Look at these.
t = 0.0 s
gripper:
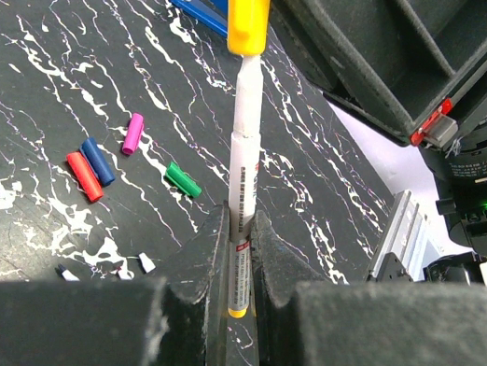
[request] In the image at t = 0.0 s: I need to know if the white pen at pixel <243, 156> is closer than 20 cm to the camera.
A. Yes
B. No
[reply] A
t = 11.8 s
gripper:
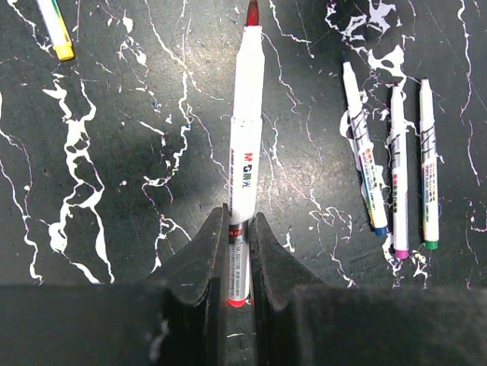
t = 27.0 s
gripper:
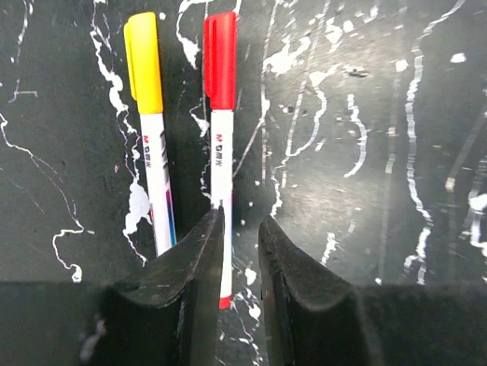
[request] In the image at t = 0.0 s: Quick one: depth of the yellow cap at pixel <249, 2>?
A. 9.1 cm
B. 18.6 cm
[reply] A
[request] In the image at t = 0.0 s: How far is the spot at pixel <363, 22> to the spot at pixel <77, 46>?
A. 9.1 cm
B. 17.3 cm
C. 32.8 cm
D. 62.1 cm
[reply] C
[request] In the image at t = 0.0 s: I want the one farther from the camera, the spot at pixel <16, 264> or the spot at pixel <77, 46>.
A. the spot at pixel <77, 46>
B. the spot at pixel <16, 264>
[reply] A
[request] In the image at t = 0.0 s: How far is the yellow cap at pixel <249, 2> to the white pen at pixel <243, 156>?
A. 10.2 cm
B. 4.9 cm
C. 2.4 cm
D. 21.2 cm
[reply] B
